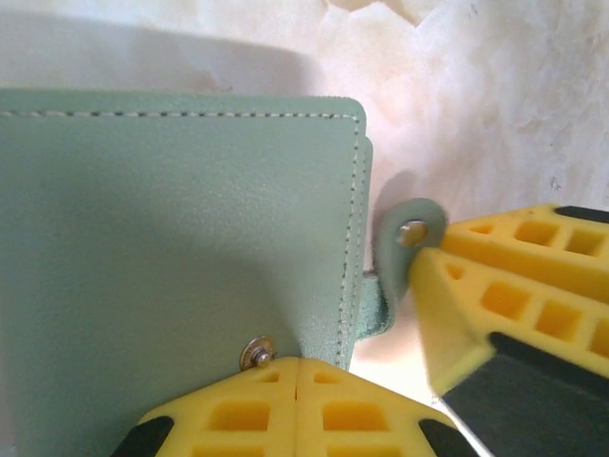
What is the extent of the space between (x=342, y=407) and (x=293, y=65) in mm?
74

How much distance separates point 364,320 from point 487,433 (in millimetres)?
45

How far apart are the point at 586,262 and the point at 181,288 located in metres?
0.100

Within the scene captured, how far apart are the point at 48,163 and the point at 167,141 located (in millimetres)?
17

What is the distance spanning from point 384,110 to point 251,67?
4.5cm

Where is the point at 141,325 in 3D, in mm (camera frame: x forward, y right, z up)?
(65, -28, -16)

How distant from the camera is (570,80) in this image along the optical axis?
0.187m

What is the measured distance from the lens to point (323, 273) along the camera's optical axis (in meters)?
0.089

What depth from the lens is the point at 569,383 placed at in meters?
0.079

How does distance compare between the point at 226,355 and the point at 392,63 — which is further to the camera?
the point at 392,63

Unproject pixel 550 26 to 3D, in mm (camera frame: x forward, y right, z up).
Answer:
(164, 101, 83)

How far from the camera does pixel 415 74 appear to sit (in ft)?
0.387

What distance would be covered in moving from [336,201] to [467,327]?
4.5 cm

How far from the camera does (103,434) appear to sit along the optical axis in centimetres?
6.6

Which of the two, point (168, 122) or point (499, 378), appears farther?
point (499, 378)

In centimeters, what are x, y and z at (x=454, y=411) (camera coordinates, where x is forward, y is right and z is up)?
(11.4, 4.4, -5.4)

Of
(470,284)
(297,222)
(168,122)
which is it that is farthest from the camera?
(470,284)

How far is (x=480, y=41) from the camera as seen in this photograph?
0.135 m

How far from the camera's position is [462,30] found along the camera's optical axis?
127 millimetres

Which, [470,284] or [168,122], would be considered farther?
[470,284]

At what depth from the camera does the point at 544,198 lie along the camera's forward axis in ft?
0.653

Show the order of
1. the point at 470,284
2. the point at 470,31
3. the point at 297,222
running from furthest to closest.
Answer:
the point at 470,31 > the point at 470,284 > the point at 297,222

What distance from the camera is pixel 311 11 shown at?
9.1 cm
